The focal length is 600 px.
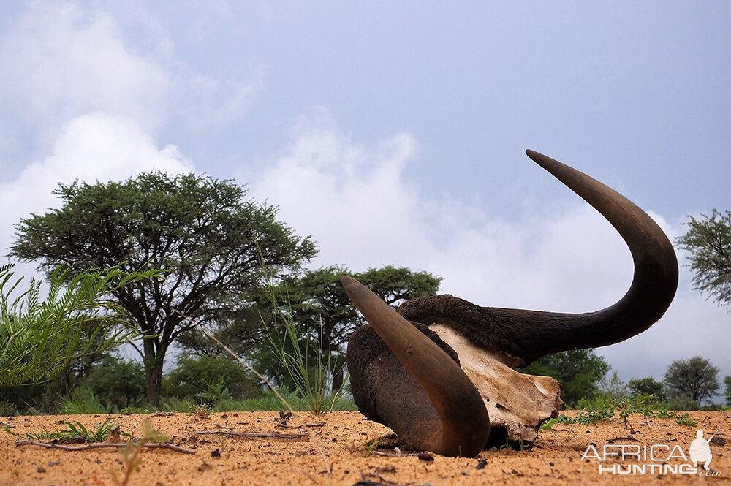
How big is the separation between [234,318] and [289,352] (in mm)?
2515

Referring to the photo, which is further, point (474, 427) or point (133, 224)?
point (133, 224)

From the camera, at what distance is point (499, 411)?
11.1 feet

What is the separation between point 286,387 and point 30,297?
306 inches

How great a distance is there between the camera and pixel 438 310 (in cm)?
389

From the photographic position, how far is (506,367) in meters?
3.71

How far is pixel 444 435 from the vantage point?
2900mm

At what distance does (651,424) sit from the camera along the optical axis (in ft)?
18.2

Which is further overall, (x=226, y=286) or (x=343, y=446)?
(x=226, y=286)

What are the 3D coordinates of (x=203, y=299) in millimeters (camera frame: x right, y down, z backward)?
(-5563, 1934, -20750)

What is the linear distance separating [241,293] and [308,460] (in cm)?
1862

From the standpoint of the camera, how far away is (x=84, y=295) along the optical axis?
12.4 ft

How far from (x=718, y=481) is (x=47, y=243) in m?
21.1

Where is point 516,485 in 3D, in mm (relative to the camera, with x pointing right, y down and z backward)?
(569, 914, -2275)

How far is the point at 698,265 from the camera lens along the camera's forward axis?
69.2 ft

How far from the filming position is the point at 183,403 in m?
9.84

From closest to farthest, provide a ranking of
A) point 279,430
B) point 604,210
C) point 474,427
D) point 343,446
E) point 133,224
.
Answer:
point 474,427, point 604,210, point 343,446, point 279,430, point 133,224

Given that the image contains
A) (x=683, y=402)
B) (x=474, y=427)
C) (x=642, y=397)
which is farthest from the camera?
(x=683, y=402)

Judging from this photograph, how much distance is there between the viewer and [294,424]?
559 cm

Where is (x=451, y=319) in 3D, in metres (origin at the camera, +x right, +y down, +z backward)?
(0.55, 0.49, -3.89)

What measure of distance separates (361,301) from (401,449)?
111 cm

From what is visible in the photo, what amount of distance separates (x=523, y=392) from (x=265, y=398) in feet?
17.5
